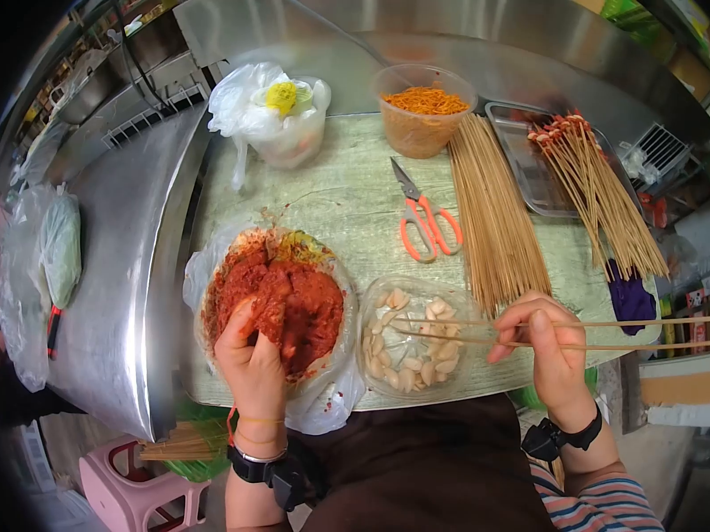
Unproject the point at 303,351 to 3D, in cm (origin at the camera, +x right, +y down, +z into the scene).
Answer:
(-6.3, 10.0, 31.1)

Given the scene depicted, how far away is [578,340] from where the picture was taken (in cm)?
15.4

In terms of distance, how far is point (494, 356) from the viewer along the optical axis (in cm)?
21.1

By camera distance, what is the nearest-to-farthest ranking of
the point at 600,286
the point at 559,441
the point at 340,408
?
the point at 559,441 → the point at 340,408 → the point at 600,286

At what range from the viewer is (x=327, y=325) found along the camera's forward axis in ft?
1.02

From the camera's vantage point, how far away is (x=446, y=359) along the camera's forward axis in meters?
0.32

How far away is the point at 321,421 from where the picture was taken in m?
0.31

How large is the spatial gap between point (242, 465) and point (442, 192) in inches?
18.86

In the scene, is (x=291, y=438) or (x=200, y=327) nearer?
(x=200, y=327)

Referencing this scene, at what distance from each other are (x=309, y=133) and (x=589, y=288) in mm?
563

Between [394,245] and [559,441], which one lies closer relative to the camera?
[559,441]

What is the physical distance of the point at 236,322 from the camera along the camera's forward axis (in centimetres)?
21.8

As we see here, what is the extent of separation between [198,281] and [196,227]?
14.0cm

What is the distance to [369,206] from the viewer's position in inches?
16.97

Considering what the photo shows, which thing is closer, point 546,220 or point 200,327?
point 200,327

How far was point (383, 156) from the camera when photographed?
0.47 m

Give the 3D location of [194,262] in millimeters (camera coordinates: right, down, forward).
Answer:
(-252, -8, 376)

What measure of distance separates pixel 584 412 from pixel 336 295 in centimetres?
30.2

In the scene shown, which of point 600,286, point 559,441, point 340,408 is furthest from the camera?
point 600,286

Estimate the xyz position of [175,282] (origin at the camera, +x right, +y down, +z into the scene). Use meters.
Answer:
(-0.286, 0.022, 0.366)

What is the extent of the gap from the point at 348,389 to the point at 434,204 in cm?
30.5

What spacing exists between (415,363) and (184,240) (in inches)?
16.31

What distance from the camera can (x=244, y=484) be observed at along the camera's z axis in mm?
207
